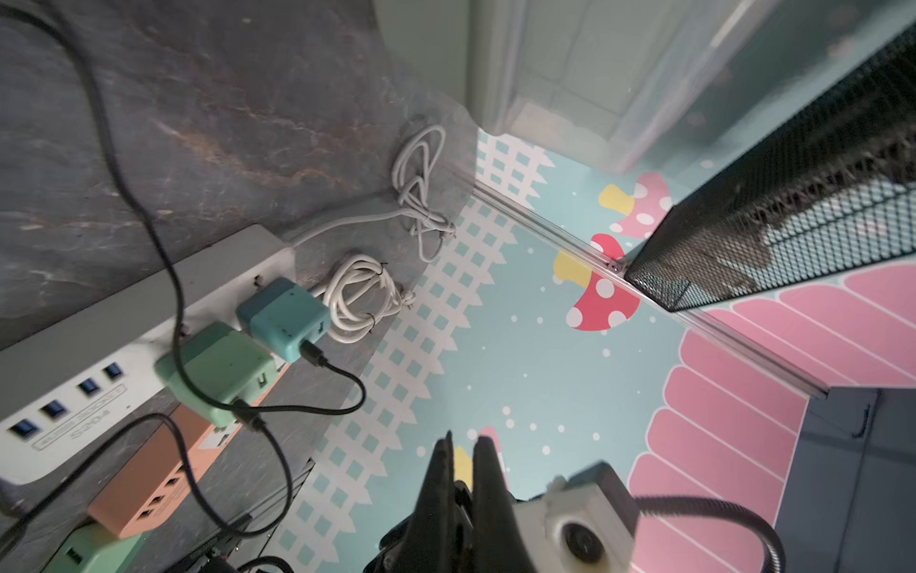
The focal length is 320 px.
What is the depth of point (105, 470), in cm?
22.0
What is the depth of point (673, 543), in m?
0.682
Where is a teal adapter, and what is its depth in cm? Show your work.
Location: (284, 317)
Opposite edges: (260, 291), (306, 340)
Span in the image = sqrt((306 - 260)**2 + (340 - 291)**2) = 67 px
Real span ~ 4.8 cm
Distance = focal length * real span / span in the image = 320 * 4.8 / 67 = 22.9 cm
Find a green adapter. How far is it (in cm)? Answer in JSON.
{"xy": [230, 366], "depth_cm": 18.5}
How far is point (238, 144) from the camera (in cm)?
19.2
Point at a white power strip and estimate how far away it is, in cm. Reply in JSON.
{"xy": [90, 349], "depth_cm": 15.1}
